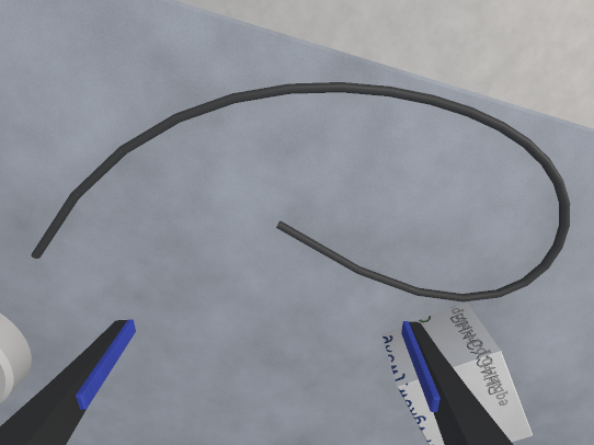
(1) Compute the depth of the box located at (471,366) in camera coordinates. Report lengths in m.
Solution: 0.20 m
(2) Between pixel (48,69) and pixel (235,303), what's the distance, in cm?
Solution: 17 cm
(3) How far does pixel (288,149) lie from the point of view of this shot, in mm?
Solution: 195 mm
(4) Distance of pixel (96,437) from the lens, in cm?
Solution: 30 cm
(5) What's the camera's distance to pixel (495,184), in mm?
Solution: 201 mm
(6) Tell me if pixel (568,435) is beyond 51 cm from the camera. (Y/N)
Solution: N
